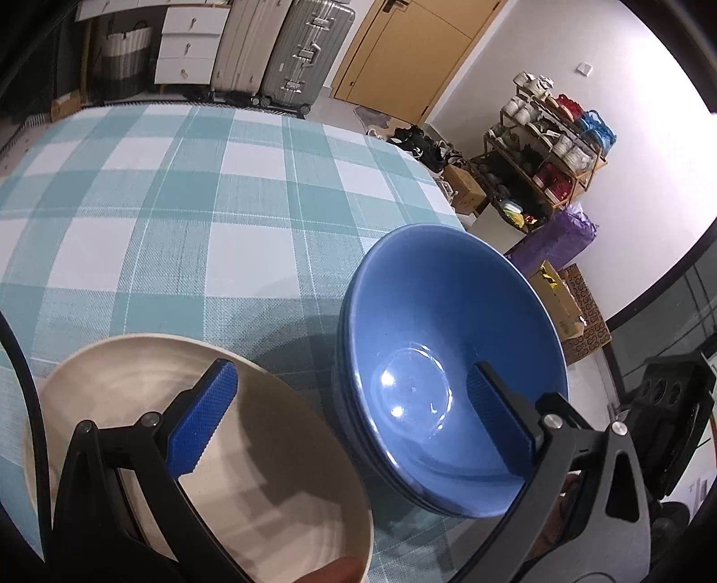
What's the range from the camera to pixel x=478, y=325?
About 212 mm

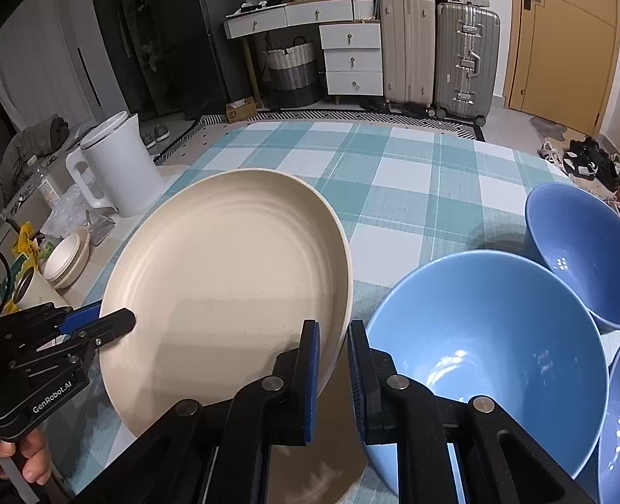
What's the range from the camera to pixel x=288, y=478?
About 156 mm

